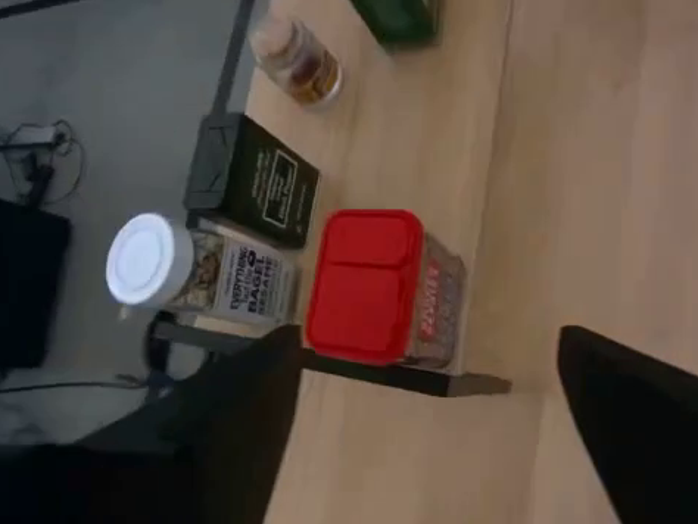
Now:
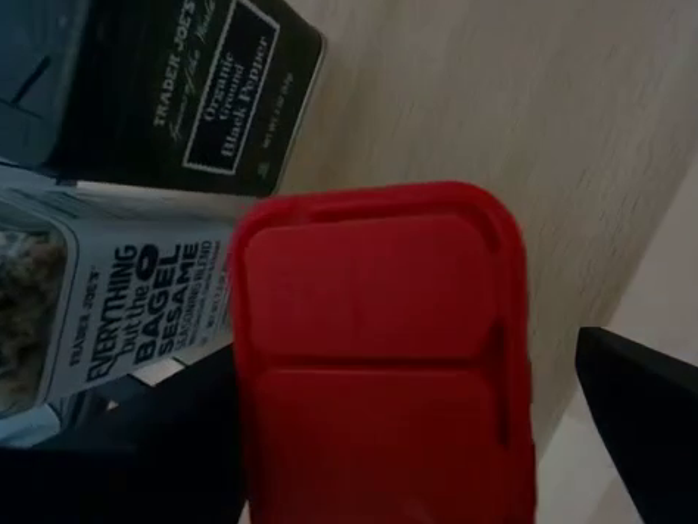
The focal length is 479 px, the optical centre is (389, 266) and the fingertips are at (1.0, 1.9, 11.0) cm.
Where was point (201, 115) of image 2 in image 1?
[268, 197]
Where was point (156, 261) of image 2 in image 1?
[255, 259]
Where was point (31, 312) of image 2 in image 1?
[212, 264]
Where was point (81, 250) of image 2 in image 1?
[229, 244]
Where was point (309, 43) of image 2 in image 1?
[312, 172]
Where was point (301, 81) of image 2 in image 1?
[310, 188]
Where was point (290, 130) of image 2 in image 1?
[309, 211]
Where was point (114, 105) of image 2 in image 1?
[239, 187]
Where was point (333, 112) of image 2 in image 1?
[329, 201]
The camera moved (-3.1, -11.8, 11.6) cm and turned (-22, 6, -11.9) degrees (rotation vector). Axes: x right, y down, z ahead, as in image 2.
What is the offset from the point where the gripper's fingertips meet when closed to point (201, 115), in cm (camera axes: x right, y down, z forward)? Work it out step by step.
Match in image 1: (268, 197)
Lens distortion: small
With the camera's turn undone = (268, 197) rotated by (22, -6, 11.9) degrees = (231, -54)
Disparity in y = -54 - 115 = -169 px
Pixels from centre = -54 - 266 = -320 px
Depth = (focal length * move down - pixels from centre * move ahead) / disparity = (479 * (-11.8) - (-320) * 11.6) / (-169) = (-5652.2 - (-3712)) / (-169) = -1940.2 / (-169) = 11.5 cm
Right of the camera = (x - centre x) * depth / focal length = (201 - 389) * 11.5 / 479 = -4.5 cm
Down from the camera = (y - centre y) * depth / focal length = (115 - 266) * 11.5 / 479 = -3.6 cm
From the fingertips = (right, down, depth) - fingertips = (-4.5, -3.6, 11.5) - (1.0, 1.9, 11.0) = (-5.5, -5.5, 0.5) cm
Would closing now pinch that exact spot? no
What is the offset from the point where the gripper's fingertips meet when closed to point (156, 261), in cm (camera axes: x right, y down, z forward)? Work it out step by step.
Match in image 1: (255, 259)
Lens distortion: small
With the camera's turn undone = (255, 259) rotated by (22, -6, 11.9) degrees = (208, 23)
Disparity in y = 23 - 261 = -238 px
Pixels from centre = 23 - 266 = -243 px
Depth = (focal length * move down - pixels from centre * move ahead) / disparity = (479 * (-11.8) - (-243) * 11.6) / (-238) = (-5652.2 - (-2818.8)) / (-238) = -2833.4 / (-238) = 11.9 cm
Right of the camera = (x - centre x) * depth / focal length = (156 - 389) * 11.9 / 479 = -5.8 cm
Down from the camera = (y - centre y) * depth / focal length = (261 - 266) * 11.9 / 479 = -0.1 cm
From the fingertips = (right, down, depth) - fingertips = (-5.8, -0.1, 11.9) - (1.0, 1.9, 11.0) = (-6.8, -2.0, 0.9) cm
Would closing now pinch that exact spot? no
